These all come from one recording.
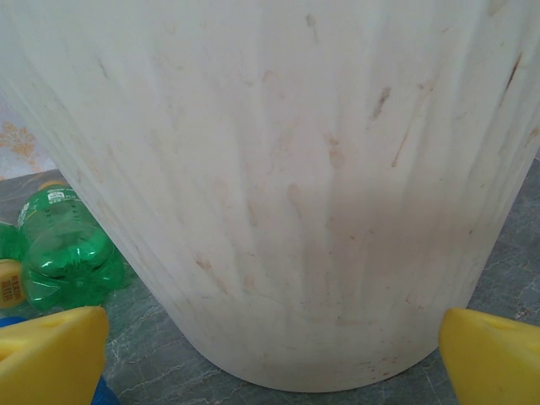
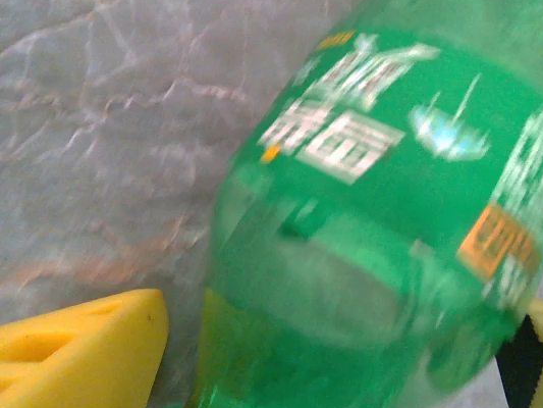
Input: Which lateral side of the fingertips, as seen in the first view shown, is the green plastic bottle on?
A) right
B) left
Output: B
